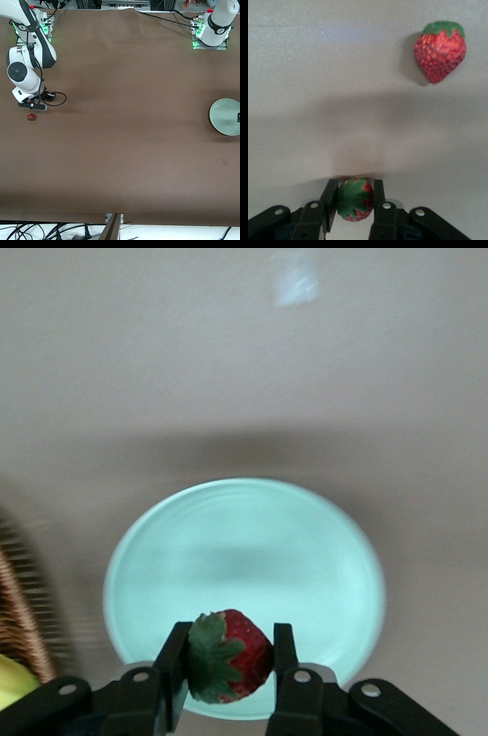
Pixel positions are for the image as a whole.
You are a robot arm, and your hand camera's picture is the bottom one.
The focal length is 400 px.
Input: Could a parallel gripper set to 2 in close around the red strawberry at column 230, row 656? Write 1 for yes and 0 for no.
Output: 1
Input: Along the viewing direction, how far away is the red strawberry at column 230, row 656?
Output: 5.1 in
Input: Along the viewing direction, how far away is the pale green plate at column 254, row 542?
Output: 11.5 in
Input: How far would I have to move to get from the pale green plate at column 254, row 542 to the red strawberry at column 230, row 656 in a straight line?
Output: 6.4 in
